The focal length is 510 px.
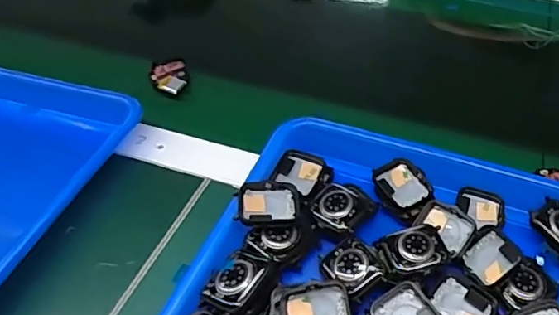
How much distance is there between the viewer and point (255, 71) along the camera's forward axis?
1.874 m

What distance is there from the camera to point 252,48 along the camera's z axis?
1.829 m

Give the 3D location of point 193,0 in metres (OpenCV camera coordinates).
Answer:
(-0.268, -0.507, 1.662)

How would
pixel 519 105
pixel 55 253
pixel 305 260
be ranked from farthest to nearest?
pixel 519 105, pixel 55 253, pixel 305 260

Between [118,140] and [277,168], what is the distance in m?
0.150

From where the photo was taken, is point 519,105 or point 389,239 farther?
point 519,105

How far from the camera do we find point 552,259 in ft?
1.109

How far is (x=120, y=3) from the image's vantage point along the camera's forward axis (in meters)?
1.604

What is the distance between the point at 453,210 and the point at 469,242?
0.027 meters

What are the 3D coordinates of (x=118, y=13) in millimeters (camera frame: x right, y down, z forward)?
(-475, -438, 1605)

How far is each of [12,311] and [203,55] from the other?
4.754 feet

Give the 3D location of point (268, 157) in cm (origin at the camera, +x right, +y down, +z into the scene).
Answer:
(-0.7, -0.1, 40.6)

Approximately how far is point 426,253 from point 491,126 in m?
0.903

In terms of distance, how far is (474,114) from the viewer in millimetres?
1112

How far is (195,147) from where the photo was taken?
52.3cm

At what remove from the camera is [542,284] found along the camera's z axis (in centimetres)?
32.3

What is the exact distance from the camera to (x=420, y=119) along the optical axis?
1.180 meters

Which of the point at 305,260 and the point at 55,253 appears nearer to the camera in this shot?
the point at 305,260

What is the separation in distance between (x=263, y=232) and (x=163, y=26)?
144.0 centimetres

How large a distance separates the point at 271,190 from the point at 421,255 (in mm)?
119

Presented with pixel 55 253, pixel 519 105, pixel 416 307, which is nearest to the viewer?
pixel 416 307

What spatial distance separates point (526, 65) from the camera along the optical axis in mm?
1089
